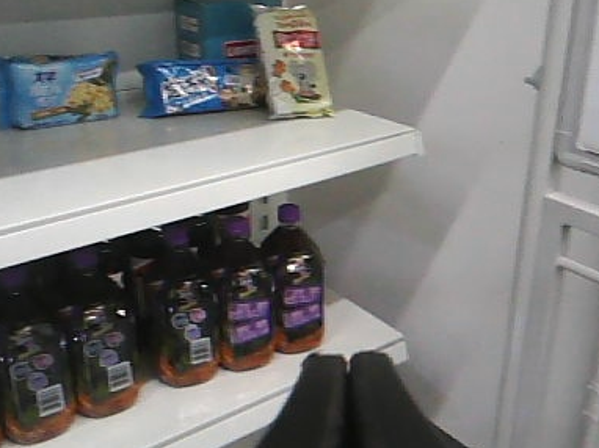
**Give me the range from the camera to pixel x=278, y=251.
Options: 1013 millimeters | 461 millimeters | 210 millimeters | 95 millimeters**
1013 millimeters

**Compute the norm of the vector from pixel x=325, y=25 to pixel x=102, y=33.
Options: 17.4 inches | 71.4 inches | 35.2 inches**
17.4 inches

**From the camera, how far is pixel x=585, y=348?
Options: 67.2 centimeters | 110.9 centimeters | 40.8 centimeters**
110.9 centimeters

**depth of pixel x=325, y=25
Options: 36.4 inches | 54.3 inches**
54.3 inches

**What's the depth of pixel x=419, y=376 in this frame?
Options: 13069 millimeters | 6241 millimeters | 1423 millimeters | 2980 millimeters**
1423 millimeters

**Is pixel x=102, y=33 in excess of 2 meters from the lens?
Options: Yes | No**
No

